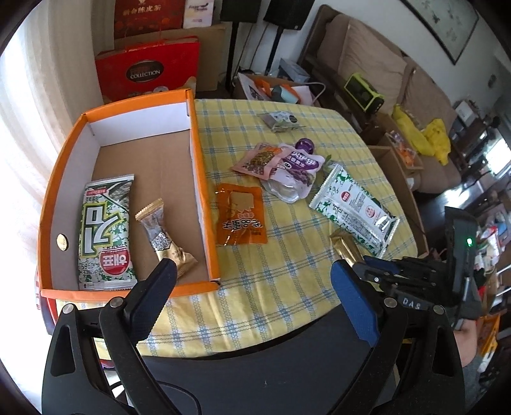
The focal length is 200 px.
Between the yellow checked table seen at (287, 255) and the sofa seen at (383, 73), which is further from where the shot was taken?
The farther one is the sofa.
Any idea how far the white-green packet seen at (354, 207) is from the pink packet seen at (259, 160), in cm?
They're about 14.9 cm apart.
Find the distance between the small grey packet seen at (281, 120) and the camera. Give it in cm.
Somewhere near 31.6 cm.
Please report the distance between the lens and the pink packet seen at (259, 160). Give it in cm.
Maybe 25.9 cm.
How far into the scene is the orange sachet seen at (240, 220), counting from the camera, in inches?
The depth is 8.8 in.
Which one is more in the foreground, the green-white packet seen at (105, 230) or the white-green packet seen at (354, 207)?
That would be the green-white packet.
